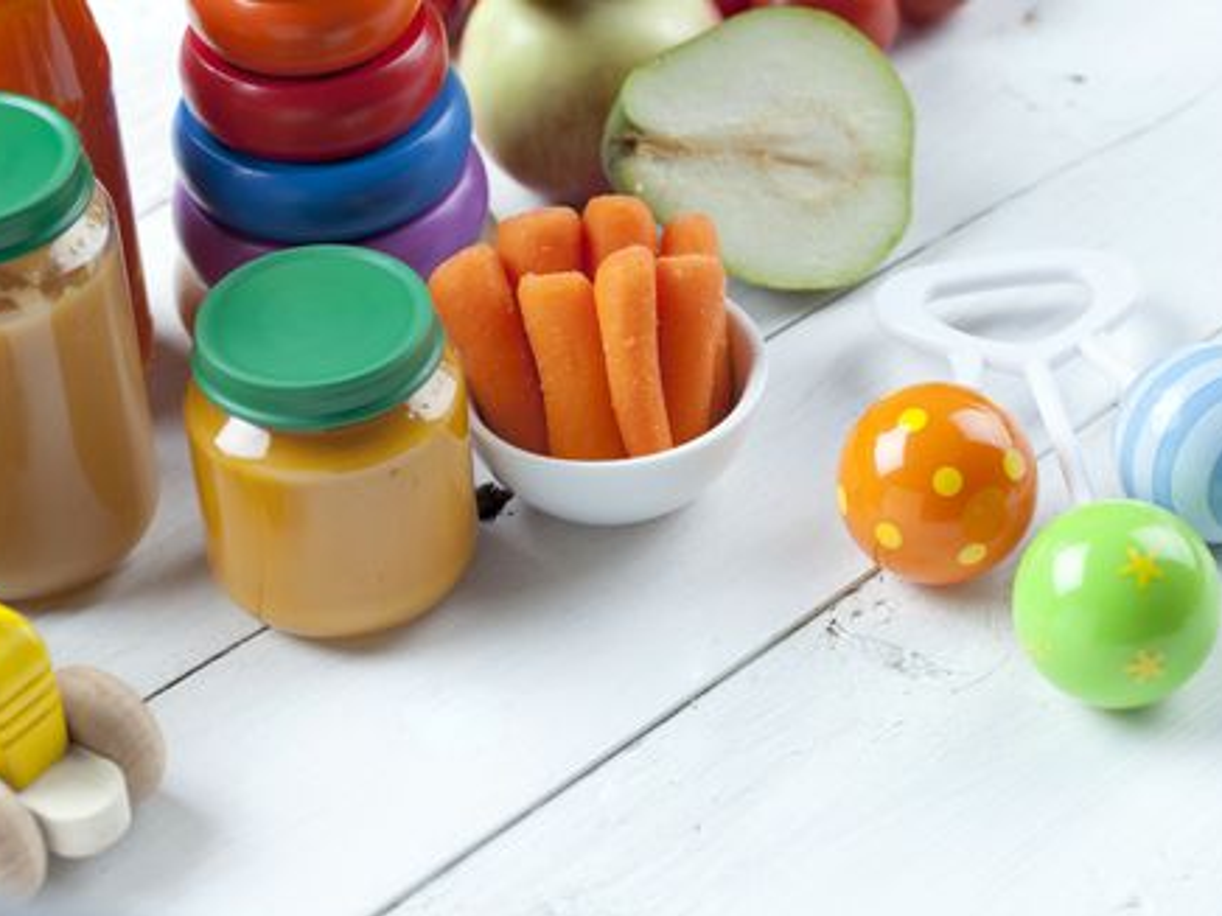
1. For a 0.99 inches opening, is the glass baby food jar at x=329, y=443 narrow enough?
no
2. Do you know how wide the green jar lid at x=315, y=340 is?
2.1 inches
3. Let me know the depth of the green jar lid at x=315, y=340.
31.0 inches
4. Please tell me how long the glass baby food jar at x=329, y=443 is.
3.3 inches
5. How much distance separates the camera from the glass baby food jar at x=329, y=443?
30.9 inches
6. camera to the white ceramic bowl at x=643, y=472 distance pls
32.6 inches
